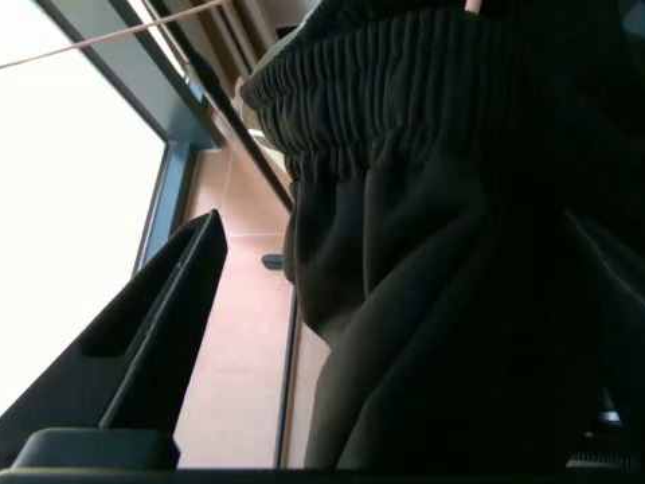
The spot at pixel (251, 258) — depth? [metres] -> 1.41 m
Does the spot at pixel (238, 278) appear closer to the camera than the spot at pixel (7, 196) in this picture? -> No
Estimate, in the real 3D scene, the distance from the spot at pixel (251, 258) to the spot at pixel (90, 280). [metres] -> 0.47 m
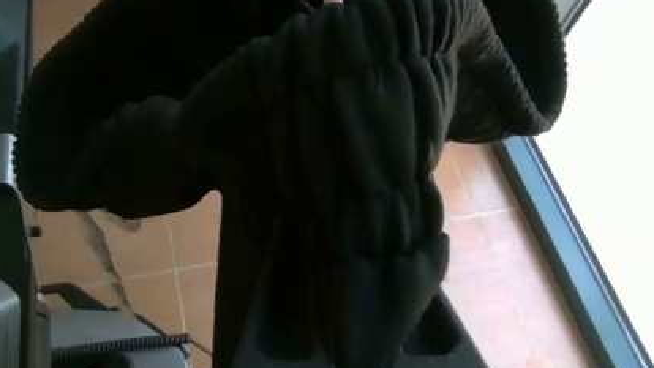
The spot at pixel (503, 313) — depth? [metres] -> 1.25 m
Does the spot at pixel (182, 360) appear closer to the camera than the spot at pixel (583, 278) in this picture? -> Yes
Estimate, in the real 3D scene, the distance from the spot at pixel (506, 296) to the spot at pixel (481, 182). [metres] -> 0.33 m
